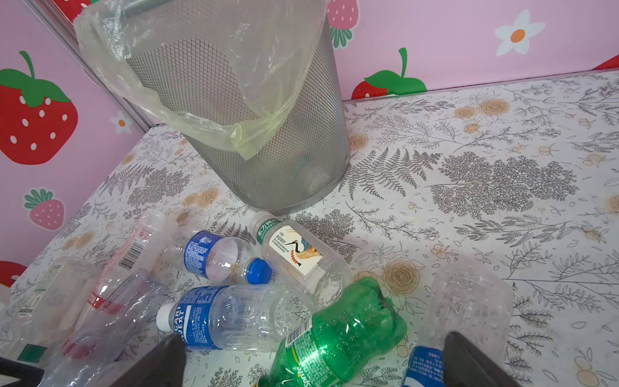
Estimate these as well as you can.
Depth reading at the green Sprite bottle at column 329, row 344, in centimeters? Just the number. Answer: 22.1
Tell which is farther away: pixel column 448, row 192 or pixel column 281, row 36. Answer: pixel column 448, row 192
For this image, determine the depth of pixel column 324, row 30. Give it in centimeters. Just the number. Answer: 29.5
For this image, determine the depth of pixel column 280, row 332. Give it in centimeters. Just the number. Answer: 26.9
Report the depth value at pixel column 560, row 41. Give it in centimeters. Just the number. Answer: 40.5
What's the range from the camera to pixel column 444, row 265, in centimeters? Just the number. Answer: 29.1
